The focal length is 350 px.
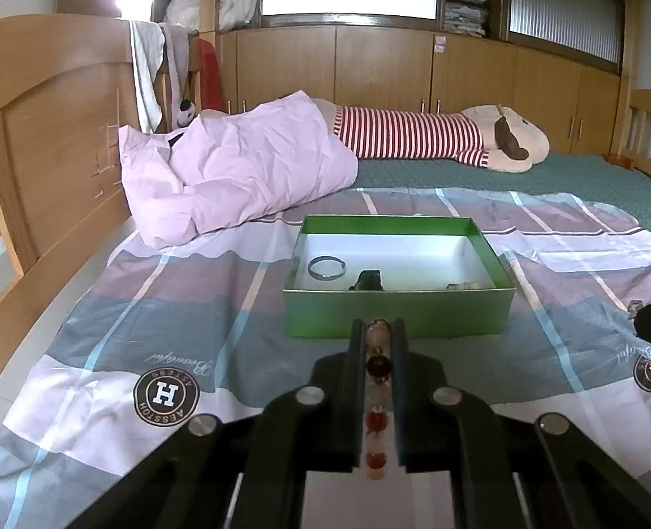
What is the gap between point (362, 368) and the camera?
94mm

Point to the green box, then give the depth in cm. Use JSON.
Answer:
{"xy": [458, 313], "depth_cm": 38.5}

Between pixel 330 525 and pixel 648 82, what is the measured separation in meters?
1.964

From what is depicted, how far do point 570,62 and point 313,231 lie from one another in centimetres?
147.9

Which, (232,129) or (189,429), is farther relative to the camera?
(232,129)

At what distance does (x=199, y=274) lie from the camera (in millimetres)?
534

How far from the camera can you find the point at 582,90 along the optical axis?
3.731ft

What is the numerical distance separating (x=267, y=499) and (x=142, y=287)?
0.538 metres

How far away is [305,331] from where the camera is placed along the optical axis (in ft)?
1.352

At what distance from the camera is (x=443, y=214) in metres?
0.713

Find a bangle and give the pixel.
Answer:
(326, 267)

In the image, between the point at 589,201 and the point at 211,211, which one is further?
the point at 589,201

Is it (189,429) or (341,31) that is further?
(341,31)

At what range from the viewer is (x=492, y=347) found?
0.381 meters

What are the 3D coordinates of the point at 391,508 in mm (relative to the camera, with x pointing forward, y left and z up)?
(234, -46, -205)

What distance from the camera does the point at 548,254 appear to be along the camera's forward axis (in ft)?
1.811

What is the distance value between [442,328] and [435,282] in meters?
0.122

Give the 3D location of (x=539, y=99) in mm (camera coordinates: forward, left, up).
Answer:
(1184, -918, 719)

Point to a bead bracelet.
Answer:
(377, 421)

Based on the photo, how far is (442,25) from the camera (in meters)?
1.115
